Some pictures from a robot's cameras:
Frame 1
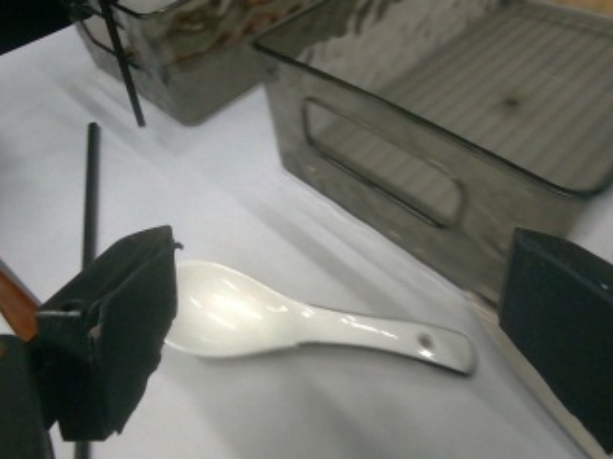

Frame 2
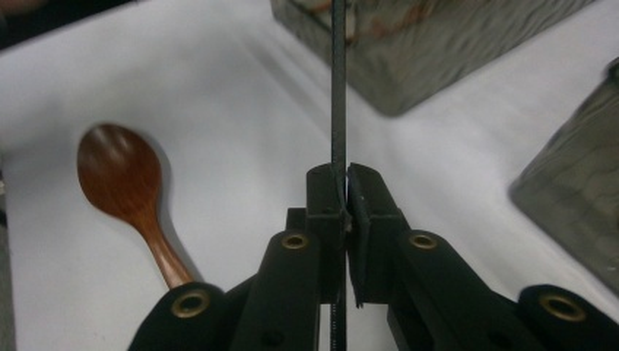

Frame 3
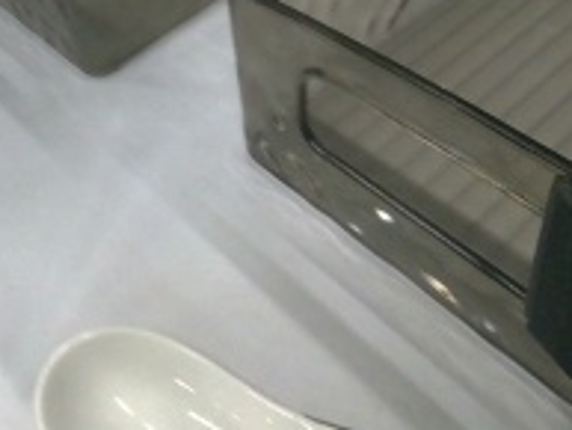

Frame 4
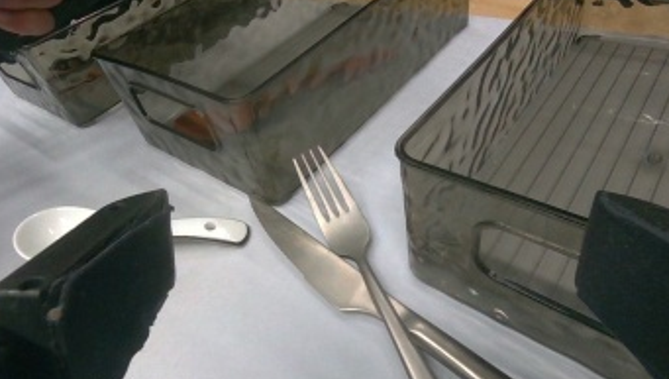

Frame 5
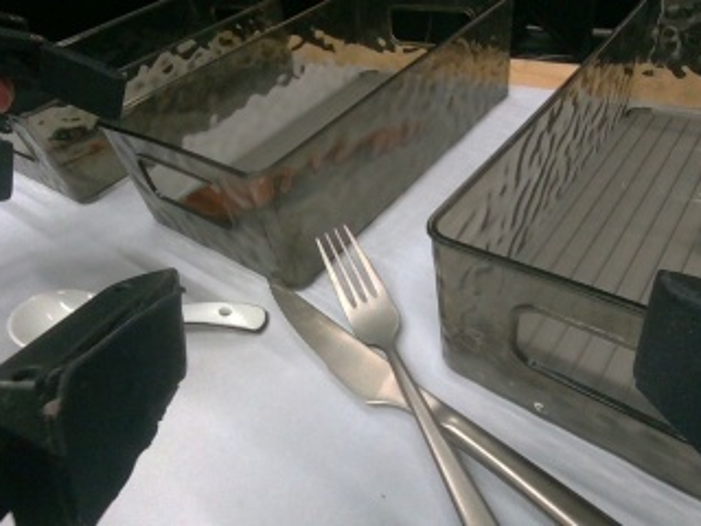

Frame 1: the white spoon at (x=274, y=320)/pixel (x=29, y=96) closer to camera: The white spoon at (x=274, y=320)
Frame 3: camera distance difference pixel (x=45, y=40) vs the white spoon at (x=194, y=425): 0.10 m
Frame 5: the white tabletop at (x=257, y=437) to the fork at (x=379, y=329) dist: 0.07 m
